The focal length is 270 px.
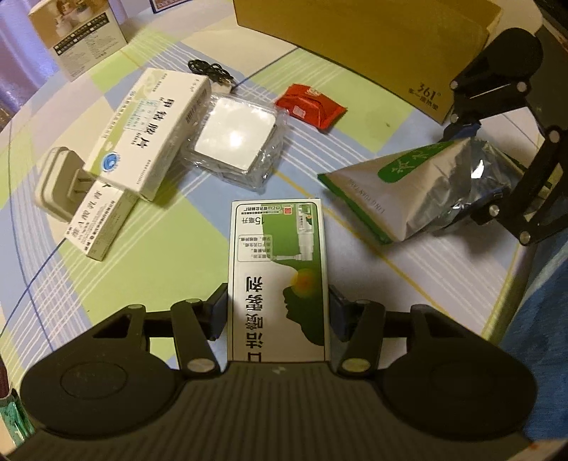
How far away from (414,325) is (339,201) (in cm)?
13.6

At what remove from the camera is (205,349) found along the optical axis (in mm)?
68

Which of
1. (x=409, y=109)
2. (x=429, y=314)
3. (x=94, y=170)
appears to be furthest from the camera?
(x=409, y=109)

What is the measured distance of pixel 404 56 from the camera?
0.195m

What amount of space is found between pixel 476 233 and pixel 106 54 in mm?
590

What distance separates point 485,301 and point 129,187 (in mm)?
299

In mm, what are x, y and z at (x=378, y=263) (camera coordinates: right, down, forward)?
(71, 26, 184)

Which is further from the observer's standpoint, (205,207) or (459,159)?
(205,207)

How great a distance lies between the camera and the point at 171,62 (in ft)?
0.930

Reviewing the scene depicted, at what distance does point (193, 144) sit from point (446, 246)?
0.220m

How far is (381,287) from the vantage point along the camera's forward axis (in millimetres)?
178

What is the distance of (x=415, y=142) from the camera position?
0.723 feet

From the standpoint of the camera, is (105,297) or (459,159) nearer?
(459,159)

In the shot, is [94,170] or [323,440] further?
[94,170]

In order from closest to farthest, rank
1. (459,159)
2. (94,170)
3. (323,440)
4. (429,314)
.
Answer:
(323,440), (429,314), (459,159), (94,170)

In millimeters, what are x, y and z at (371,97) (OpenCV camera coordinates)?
(92, -135, 241)

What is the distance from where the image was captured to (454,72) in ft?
0.564

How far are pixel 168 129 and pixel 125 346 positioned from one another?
17.0 centimetres

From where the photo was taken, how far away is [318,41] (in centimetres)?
23.6

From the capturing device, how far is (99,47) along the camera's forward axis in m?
0.298

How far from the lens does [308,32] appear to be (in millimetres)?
231

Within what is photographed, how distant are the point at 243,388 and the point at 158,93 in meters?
0.226

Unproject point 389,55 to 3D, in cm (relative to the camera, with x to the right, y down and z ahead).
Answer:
(10.5, -16.8, 20.3)
